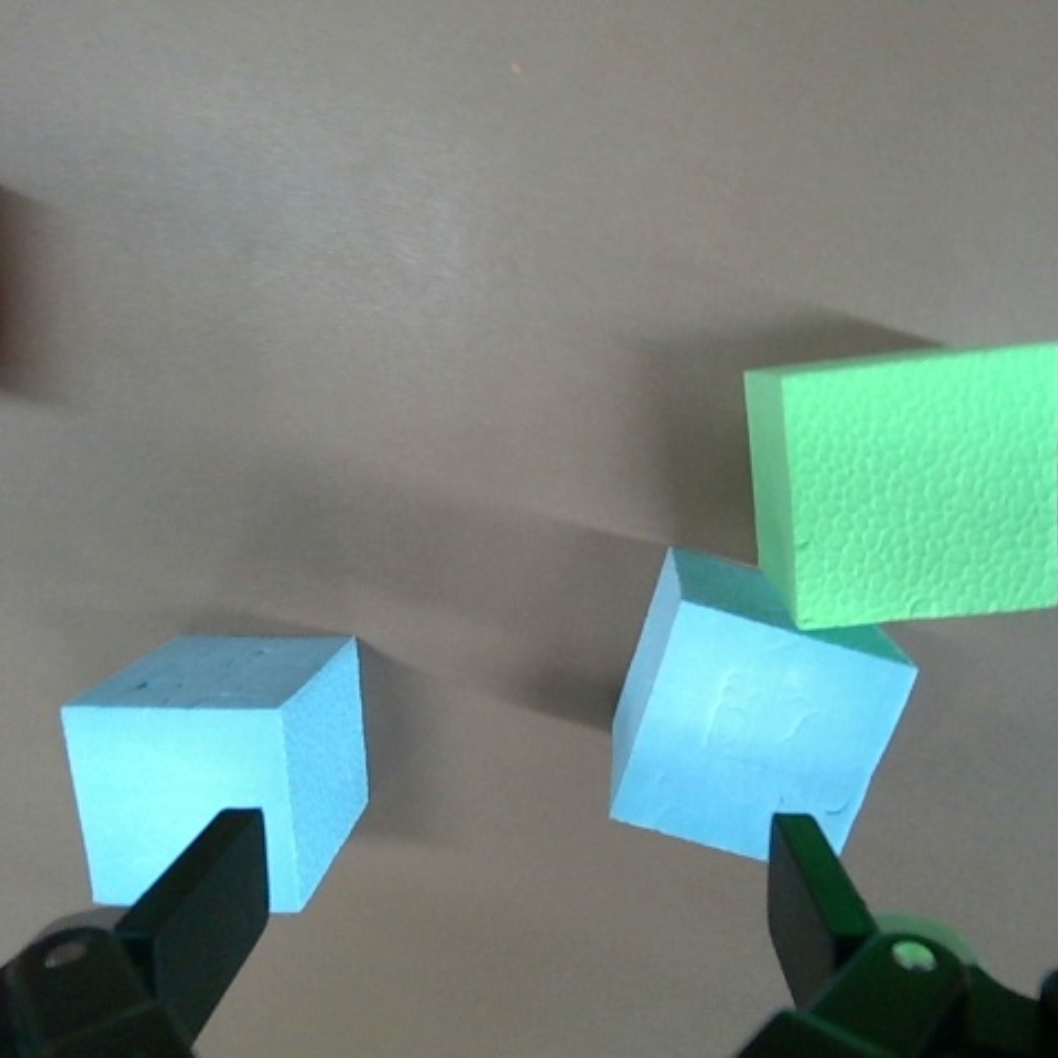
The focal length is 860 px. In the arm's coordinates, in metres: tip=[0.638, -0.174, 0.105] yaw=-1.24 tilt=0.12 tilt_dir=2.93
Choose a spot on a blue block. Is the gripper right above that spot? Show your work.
Blue block: at (219, 761)
Going straight down, the gripper lands at: (560, 667)
Gap right in the image: about -0.085 m
Gap up in the image: about -0.006 m
Image right, in the arm's axes = (cos(yaw), sin(yaw)) = (cos(-1.24), sin(-1.24)) = (0.325, -0.946)
Image up, in the arm's axes = (-sin(yaw), cos(yaw)) = (0.946, 0.325)
Move = gap right * image right + gap up * image up = -0.085 * (0.325, -0.946) + (-0.006) * (0.946, 0.325) = (-0.033, 0.078) m
Goal = tip + move = (0.638, -0.174) + (-0.033, 0.078) = (0.605, -0.096) m
Distance to move = sqrt((-0.033)^2 + 0.078^2) = 0.085 m
Lined up (within 0.02 m)? 0.085 >= 0.02, so no
